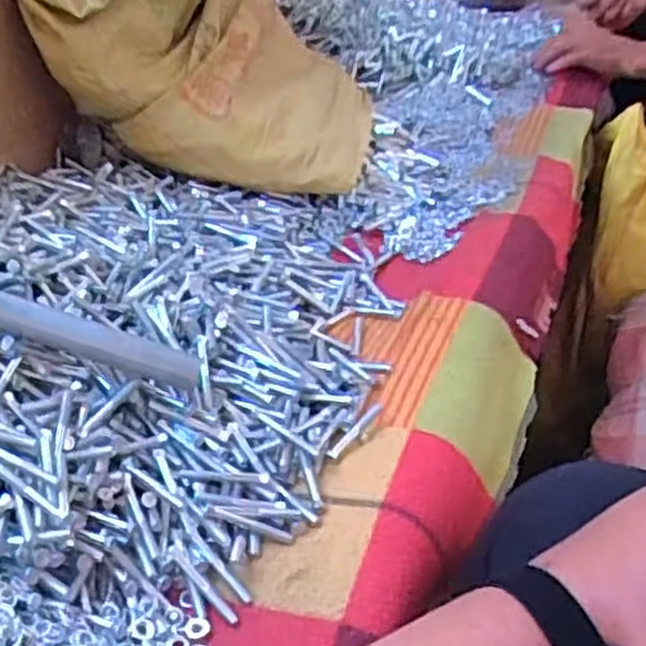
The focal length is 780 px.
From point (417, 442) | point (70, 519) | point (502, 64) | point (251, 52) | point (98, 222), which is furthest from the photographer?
point (502, 64)

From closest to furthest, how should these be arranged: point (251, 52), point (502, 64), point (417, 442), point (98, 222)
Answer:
point (417, 442), point (98, 222), point (251, 52), point (502, 64)

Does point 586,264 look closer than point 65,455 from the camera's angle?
No

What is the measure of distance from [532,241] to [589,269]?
301mm

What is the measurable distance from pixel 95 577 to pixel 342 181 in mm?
543

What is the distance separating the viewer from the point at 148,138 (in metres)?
0.81

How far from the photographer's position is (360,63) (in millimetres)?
1229

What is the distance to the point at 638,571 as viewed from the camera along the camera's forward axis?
351 millimetres

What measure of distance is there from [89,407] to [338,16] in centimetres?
102.7

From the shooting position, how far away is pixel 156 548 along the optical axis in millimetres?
438

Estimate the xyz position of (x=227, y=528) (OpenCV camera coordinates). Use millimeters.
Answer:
(-58, 125, 459)

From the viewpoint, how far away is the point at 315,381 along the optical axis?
0.59 metres

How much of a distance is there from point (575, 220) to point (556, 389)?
0.32m

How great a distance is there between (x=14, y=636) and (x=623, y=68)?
1128 millimetres

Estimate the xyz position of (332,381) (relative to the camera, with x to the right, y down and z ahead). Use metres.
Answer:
(0.005, 0.046, 0.594)

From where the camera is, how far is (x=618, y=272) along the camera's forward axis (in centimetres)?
108.2

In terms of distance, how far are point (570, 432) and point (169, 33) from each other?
0.80m

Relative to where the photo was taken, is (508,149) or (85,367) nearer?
(85,367)

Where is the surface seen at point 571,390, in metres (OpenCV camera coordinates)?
(0.351, 0.103, 1.183)

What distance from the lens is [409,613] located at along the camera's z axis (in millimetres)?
434

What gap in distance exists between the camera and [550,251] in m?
0.84

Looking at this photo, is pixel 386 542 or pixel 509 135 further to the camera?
pixel 509 135

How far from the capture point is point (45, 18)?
73.8 cm
